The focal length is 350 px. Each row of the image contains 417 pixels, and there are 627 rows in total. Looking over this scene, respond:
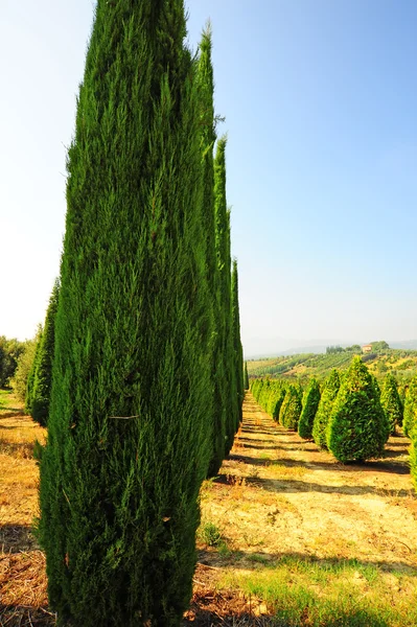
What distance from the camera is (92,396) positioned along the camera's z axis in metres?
2.62

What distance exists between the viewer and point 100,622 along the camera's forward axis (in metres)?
2.50

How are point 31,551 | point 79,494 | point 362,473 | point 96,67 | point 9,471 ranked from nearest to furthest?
1. point 79,494
2. point 96,67
3. point 31,551
4. point 9,471
5. point 362,473

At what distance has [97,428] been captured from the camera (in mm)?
2625

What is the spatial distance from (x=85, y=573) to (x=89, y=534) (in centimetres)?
25

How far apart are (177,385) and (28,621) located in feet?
7.46

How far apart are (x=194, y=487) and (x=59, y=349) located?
1597 millimetres

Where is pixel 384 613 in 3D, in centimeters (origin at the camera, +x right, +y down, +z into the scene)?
(159, 272, 313)

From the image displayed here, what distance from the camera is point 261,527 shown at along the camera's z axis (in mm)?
5750

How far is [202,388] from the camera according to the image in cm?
294

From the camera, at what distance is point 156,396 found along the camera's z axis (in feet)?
8.86

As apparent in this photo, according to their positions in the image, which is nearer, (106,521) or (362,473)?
(106,521)

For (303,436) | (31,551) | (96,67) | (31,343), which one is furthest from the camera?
(31,343)

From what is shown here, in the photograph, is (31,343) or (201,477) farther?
(31,343)

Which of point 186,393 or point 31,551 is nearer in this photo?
point 186,393

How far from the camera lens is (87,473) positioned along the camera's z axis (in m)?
2.57

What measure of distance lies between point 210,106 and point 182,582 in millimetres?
9021

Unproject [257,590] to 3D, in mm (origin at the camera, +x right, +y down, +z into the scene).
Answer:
(484, 2736, 3404)

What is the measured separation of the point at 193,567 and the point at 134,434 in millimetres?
1207

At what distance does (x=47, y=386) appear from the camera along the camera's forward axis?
16156 mm

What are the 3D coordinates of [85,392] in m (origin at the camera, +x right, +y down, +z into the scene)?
(-0.94, 0.60, 2.63)

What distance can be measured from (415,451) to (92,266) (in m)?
7.52

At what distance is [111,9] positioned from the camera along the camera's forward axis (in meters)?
3.06
